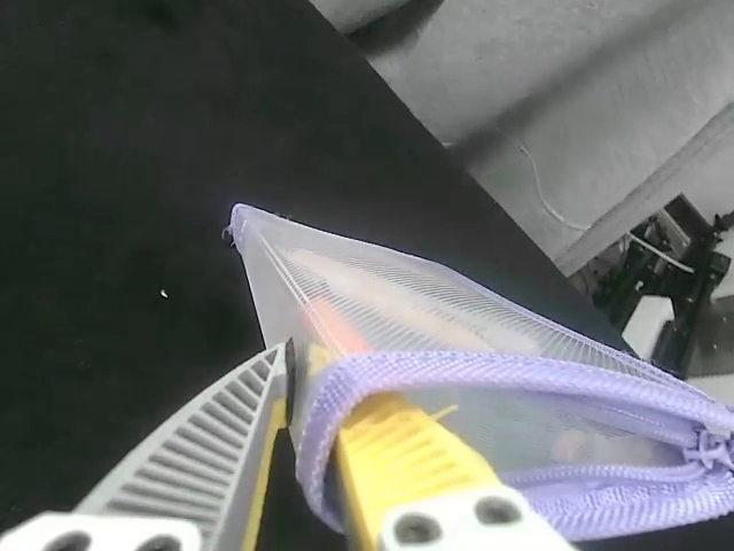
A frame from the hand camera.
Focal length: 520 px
Estimate depth: the surface at 712,134.
(A) 28 cm
(B) 51 cm
(C) 15 cm
(D) 92 cm
=> B
Estimate depth: the surface at 557,258.
(A) 66 cm
(B) 41 cm
(C) 15 cm
(D) 25 cm
=> A
Estimate depth: the surface at 377,226.
(A) 38 cm
(B) 70 cm
=> A
